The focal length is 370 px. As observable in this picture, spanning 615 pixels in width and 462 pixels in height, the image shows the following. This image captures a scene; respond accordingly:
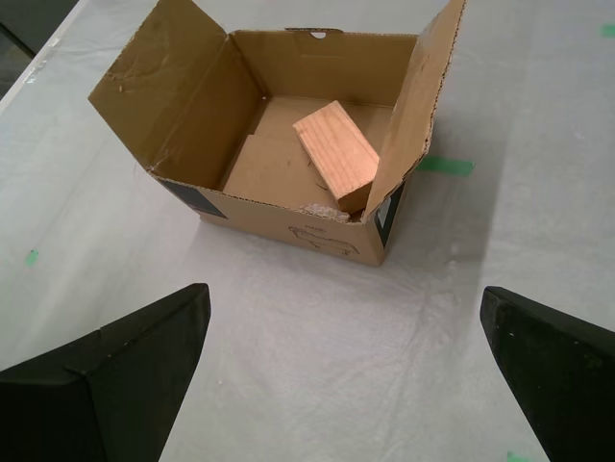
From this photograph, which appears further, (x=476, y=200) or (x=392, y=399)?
(x=476, y=200)

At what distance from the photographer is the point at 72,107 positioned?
0.652 metres

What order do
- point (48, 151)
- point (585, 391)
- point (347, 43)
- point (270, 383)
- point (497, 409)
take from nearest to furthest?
1. point (585, 391)
2. point (497, 409)
3. point (270, 383)
4. point (347, 43)
5. point (48, 151)

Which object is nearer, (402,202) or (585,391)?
(585,391)

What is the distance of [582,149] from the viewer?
37.3 cm

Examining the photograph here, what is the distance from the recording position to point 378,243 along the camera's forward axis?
13.46 inches

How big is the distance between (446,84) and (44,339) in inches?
22.77

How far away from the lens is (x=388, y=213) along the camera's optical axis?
1.163 feet

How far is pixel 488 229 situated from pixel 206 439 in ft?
1.106

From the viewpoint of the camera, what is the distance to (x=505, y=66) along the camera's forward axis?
17.28 inches

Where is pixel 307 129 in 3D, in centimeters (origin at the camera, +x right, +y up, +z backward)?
(-0.8, 11.7, -42.2)

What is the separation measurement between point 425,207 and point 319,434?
0.788 feet

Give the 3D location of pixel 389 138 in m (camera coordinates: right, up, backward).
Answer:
(0.061, 0.076, -0.301)

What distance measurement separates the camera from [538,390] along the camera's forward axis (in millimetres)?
85

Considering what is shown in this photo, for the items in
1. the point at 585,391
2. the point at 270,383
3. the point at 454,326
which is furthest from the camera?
the point at 270,383

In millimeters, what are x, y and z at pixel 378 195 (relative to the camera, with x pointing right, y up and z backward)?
(46, 27, -273)

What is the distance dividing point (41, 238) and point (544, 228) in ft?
2.074

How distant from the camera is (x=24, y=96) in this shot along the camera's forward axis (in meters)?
0.712

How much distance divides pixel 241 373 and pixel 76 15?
844mm

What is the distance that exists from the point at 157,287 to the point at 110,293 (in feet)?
0.215

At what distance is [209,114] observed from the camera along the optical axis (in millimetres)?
434

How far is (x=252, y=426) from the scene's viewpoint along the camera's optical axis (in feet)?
1.144

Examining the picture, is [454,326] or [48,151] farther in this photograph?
[48,151]
